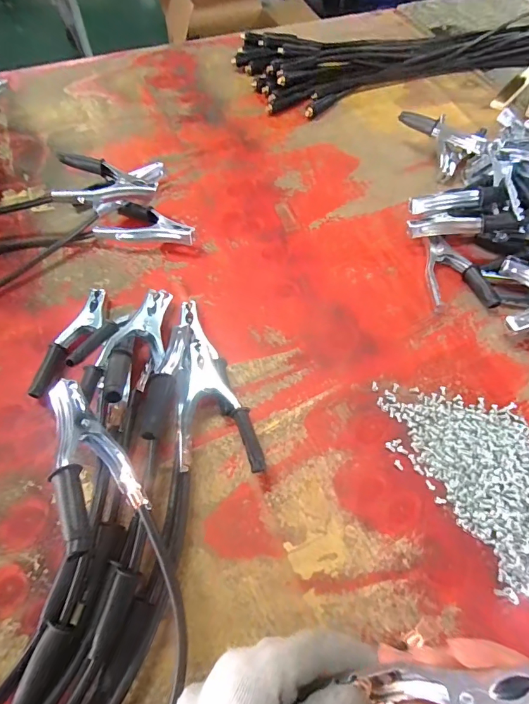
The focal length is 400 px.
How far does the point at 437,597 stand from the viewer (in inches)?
13.81

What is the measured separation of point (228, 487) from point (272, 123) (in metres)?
0.62

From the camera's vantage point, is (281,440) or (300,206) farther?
(300,206)

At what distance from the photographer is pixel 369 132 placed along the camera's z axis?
2.276 feet

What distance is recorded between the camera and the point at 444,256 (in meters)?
0.53

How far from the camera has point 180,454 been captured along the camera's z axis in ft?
1.26

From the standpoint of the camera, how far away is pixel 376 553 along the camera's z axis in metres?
0.37

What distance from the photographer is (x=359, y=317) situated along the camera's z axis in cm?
50.3

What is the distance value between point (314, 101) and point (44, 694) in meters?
0.87

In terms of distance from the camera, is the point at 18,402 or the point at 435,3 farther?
the point at 435,3

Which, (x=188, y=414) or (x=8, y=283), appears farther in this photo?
(x=8, y=283)

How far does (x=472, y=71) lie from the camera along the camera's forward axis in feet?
2.61

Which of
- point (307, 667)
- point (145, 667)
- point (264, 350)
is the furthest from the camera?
point (264, 350)

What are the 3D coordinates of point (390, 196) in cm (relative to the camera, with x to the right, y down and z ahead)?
(19.4, -24.0, 60.7)

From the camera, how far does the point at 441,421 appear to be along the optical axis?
1.388 feet

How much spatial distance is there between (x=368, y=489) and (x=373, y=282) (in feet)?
0.89

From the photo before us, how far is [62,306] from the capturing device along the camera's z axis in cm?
50.4

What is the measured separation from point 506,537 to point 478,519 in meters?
0.03

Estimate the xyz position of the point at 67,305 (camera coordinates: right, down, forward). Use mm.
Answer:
(-251, -59, 504)

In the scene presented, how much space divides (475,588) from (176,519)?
0.909ft

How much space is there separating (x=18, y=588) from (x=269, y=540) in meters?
0.23

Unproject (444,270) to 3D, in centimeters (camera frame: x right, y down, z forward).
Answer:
(24.5, -11.0, 53.7)

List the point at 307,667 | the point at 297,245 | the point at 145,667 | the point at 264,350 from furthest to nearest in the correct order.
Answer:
the point at 297,245
the point at 264,350
the point at 145,667
the point at 307,667
